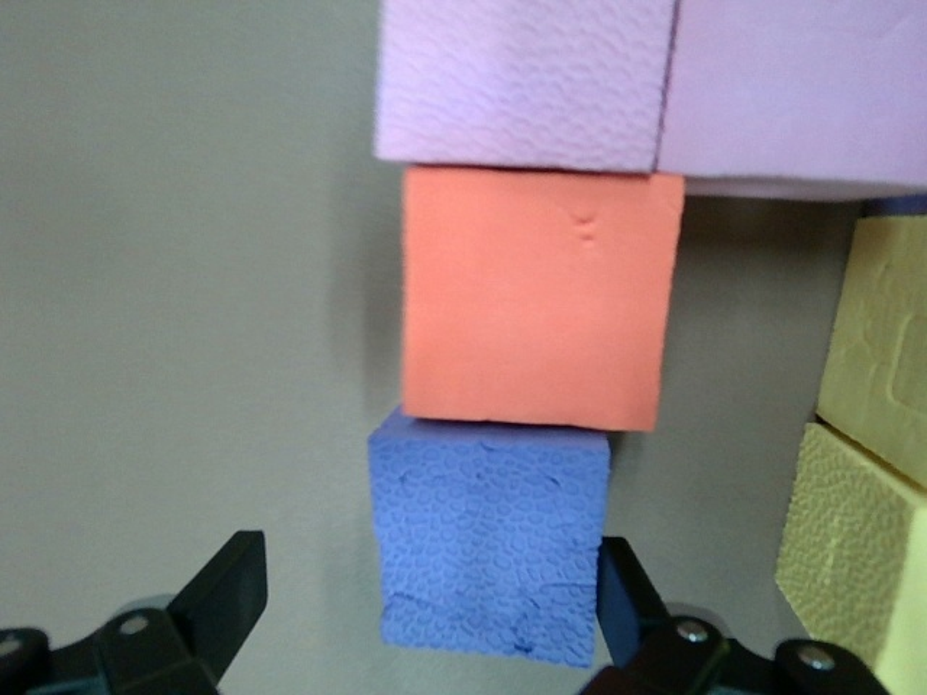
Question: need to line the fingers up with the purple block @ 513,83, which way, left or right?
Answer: Right.

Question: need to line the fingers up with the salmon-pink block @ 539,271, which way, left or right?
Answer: Right.

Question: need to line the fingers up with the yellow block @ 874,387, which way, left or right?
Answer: Right.

